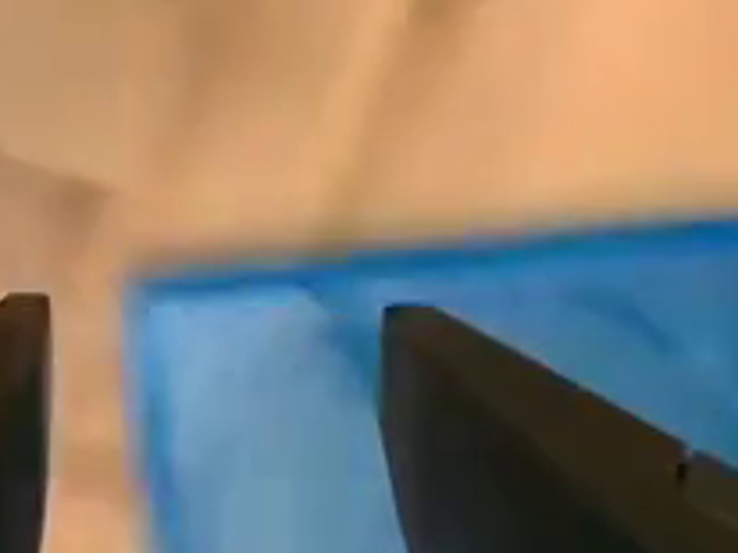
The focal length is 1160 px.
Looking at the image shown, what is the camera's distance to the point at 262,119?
26.0 centimetres

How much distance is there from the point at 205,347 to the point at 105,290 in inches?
1.07

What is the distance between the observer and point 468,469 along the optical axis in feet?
0.291

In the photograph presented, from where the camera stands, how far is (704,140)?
284 mm

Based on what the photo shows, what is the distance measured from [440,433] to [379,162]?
180mm

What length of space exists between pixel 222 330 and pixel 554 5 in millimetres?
105

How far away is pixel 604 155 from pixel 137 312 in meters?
0.113

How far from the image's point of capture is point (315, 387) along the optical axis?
0.923ft

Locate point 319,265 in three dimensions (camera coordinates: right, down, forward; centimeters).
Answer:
(-1.2, -0.3, 27.2)

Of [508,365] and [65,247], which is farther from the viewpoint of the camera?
[65,247]

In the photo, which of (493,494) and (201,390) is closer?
(493,494)

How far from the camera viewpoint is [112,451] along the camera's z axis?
274mm

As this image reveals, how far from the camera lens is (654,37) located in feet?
0.900

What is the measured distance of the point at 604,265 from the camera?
289 millimetres

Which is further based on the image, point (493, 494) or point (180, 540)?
point (180, 540)

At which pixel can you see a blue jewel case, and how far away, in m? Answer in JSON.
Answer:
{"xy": [283, 490], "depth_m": 0.287}

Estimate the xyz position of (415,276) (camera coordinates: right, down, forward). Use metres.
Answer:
(0.010, 0.000, 0.278)

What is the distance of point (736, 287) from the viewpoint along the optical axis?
29.7 cm
